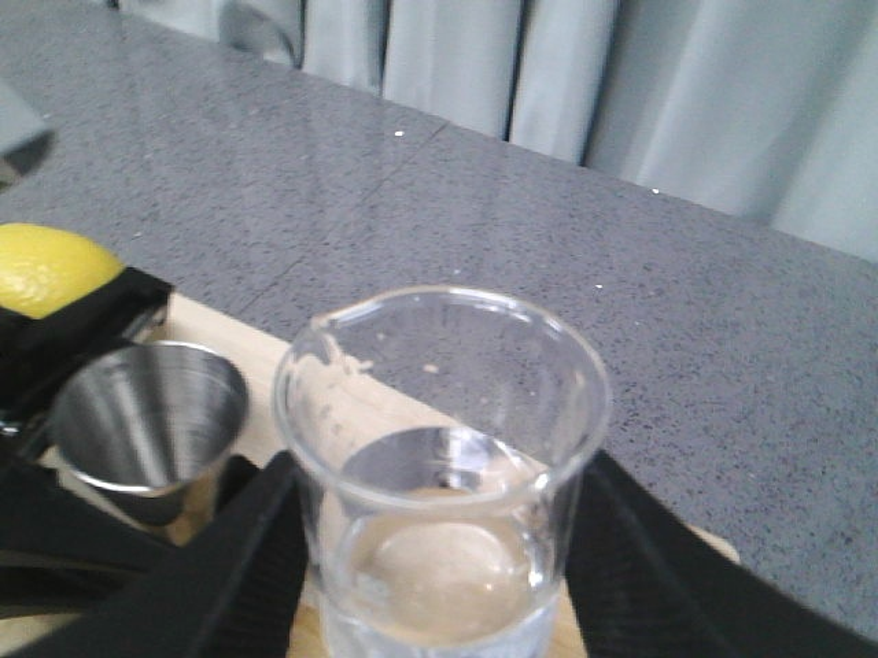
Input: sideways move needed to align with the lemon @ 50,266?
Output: Left: 15.6 cm.
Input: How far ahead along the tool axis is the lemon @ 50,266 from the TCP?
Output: 16.5 cm.
